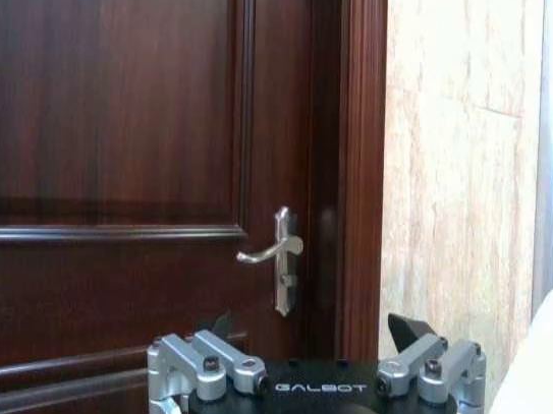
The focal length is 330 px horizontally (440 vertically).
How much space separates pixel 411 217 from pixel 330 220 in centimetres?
16.0

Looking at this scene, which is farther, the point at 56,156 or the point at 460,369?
the point at 56,156

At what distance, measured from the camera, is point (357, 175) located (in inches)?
20.72

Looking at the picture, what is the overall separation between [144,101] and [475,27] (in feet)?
2.111

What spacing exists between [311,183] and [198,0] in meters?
0.296

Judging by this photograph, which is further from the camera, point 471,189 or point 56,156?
point 471,189

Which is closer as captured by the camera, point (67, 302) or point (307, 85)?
point (67, 302)

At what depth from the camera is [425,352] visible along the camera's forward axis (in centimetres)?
13.3

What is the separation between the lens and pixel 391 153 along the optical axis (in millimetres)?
572

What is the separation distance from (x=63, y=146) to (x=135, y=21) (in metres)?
0.171

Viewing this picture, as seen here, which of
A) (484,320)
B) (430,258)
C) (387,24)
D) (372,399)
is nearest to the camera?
(372,399)

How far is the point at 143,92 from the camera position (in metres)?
0.508

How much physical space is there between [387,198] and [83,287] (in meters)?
0.486

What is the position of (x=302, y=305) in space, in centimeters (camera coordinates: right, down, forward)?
(5.0, 13.7, 60.7)

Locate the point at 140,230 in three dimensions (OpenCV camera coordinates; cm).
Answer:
(-20.4, 2.6, 50.6)

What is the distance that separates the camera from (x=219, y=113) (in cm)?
55.3

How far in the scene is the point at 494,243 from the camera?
691mm

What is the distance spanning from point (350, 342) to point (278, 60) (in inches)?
15.13

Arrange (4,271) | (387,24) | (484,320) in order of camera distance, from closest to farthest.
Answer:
1. (4,271)
2. (387,24)
3. (484,320)

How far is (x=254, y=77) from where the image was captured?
575 mm

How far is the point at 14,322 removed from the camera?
44.9 centimetres

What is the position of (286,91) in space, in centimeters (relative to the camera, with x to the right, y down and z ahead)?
(2.0, -15.7, 59.8)

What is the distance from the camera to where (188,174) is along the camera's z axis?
0.535m
